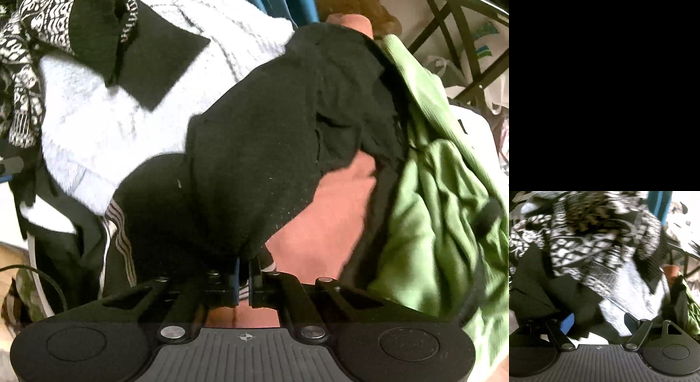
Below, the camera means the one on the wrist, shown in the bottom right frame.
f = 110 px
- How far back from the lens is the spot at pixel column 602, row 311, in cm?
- 18.5 centimetres
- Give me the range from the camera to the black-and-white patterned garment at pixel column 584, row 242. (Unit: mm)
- 121 millimetres
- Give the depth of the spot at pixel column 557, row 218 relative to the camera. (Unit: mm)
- 129 millimetres
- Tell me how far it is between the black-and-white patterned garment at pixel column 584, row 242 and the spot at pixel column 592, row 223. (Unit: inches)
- 1.2 inches
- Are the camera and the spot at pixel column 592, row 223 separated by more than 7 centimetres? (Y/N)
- Y
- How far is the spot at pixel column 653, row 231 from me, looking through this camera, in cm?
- 16.1 centimetres
